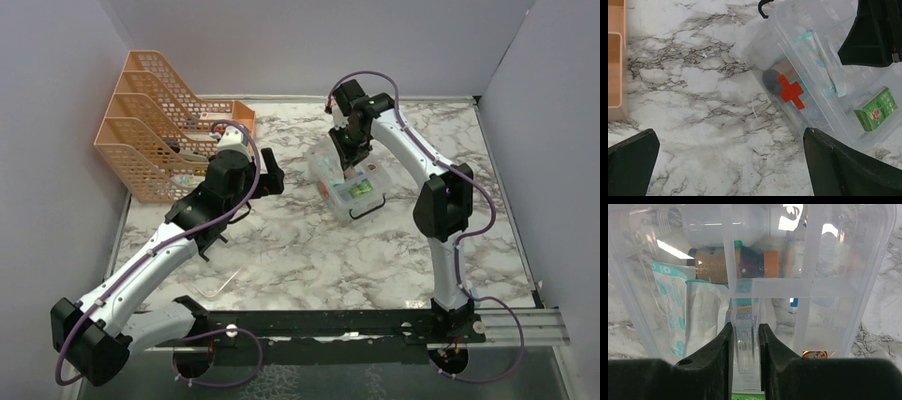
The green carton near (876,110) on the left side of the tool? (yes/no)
No.

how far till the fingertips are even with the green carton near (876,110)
Roughly 11.6 centimeters.

